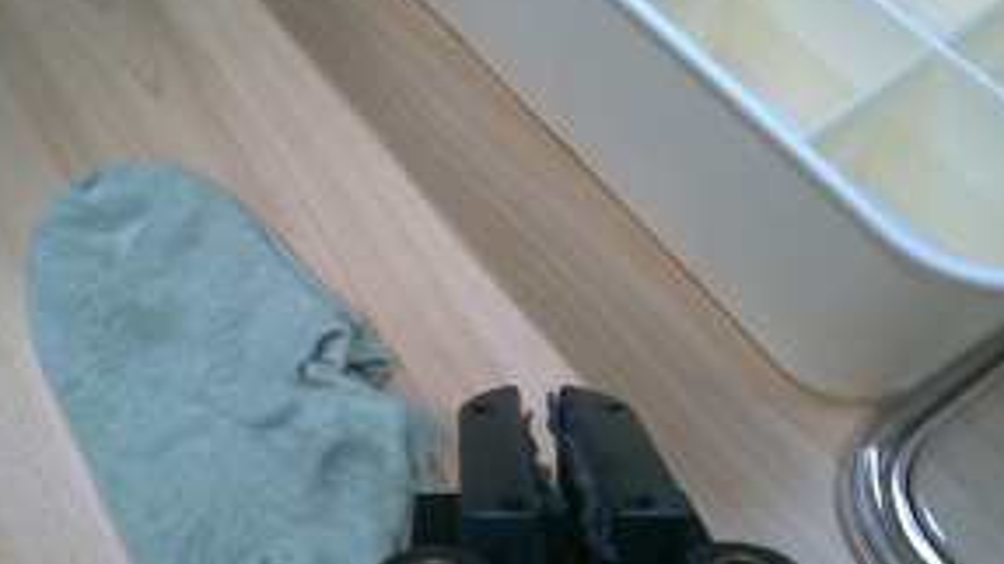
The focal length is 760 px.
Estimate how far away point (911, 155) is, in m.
0.199
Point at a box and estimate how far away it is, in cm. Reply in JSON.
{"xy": [900, 148], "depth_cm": 20.1}
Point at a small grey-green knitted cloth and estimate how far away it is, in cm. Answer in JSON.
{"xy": [215, 366], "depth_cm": 21.5}
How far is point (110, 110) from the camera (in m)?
0.256
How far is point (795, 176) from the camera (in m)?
0.140
